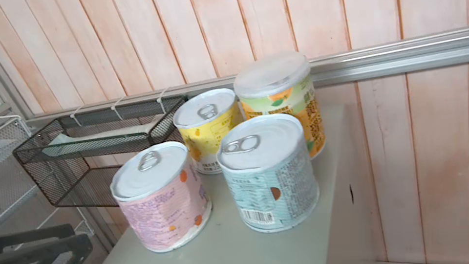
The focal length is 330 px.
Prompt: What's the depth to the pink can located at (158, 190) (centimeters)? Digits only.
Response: 26.9

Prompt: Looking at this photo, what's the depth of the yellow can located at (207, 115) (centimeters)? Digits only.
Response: 35.0

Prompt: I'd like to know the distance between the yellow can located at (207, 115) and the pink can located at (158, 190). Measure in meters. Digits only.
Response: 0.106

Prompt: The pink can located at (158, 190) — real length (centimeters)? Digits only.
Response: 9.4

